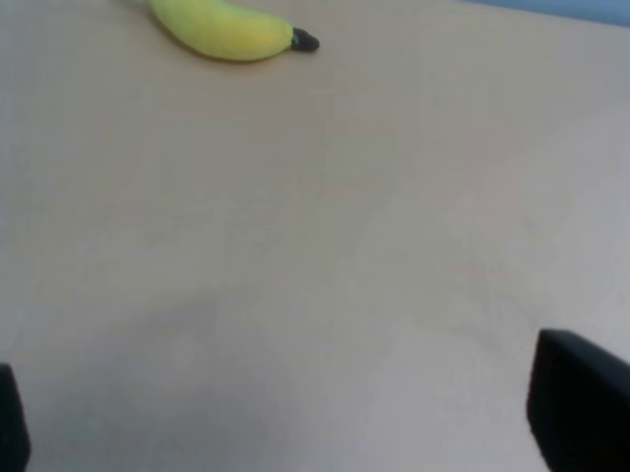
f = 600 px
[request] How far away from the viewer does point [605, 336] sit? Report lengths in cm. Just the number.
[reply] 41.0
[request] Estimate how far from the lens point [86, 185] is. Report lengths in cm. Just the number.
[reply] 48.6
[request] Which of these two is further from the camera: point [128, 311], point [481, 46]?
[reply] point [481, 46]
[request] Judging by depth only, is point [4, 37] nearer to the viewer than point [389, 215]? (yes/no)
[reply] No.
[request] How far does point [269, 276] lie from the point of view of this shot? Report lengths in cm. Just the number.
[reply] 43.7
